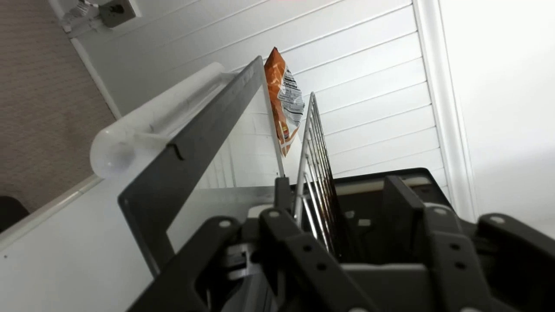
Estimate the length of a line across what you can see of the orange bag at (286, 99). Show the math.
Real size ≈ 14.1 cm
Endpoints: (277, 49), (294, 138)
Size in pixels = √((294 - 277)² + (138 - 49)²) = 91 px
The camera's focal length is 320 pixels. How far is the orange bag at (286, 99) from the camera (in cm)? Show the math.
Distance from the camera = focal length · real size / size in pixels = 320 · 14.1 / 91 = 49.6 cm
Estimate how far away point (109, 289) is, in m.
0.16
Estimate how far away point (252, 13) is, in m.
1.05
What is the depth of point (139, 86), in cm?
121.1
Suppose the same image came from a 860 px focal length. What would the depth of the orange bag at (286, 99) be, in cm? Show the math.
Distance from the camera = focal length · real size / size in pixels = 860 · 14.1 / 91 = 133.3 cm
